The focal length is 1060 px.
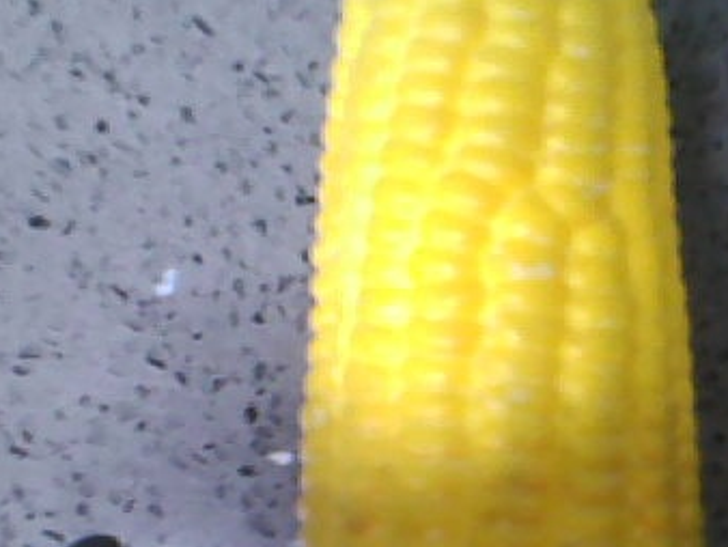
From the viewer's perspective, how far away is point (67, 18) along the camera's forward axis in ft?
0.556

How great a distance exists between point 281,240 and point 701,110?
6.5cm

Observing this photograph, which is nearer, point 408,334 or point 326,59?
point 408,334

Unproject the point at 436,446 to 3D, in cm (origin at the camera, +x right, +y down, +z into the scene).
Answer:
(0.8, 1.8, 11.1)

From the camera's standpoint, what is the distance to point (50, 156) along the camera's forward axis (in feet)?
0.553

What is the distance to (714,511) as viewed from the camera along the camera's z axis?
5.83 inches

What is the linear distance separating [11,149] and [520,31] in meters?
0.088

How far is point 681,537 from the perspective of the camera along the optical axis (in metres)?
0.113

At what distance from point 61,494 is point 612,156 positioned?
0.099m

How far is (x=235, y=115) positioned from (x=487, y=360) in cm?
7.1

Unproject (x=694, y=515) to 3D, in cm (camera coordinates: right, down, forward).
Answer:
(3.7, 2.8, 11.7)

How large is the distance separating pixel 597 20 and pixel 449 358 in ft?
0.138

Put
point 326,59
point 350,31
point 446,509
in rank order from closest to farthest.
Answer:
point 446,509, point 350,31, point 326,59

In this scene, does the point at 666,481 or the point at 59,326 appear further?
the point at 59,326

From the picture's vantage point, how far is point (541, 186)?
11.4 centimetres

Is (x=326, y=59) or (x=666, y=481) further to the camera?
(x=326, y=59)

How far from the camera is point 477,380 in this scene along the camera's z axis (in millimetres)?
110

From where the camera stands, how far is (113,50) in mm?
168

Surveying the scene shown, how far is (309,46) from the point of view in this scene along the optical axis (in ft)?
0.533

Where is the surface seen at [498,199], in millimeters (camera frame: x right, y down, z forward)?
(14, -8, 113)

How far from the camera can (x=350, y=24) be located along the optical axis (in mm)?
130

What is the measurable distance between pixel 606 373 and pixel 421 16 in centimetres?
4.5

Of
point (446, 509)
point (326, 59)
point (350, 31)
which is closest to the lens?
point (446, 509)
